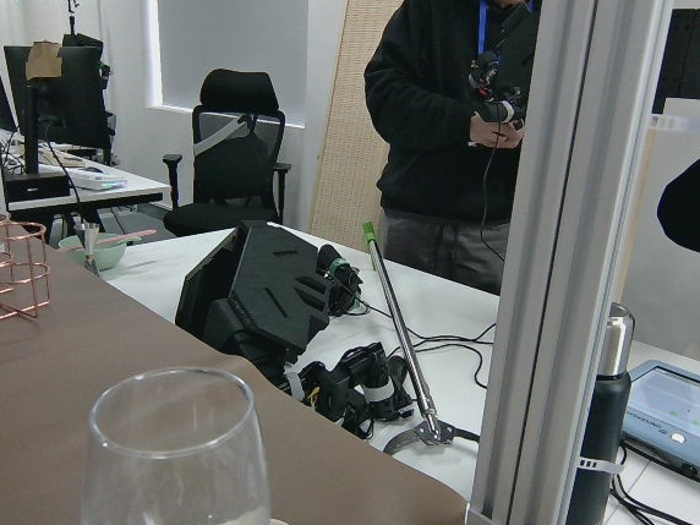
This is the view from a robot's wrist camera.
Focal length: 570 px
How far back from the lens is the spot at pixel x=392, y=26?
51.4 in
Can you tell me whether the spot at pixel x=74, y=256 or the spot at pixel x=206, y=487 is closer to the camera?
The spot at pixel x=206, y=487
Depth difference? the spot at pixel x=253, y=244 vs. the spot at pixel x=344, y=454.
13.5 in
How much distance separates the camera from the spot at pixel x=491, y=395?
15.2 in
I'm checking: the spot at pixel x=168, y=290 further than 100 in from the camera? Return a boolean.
False
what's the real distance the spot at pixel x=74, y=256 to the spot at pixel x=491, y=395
40.6 in
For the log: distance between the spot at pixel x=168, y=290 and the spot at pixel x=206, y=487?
38.5 in
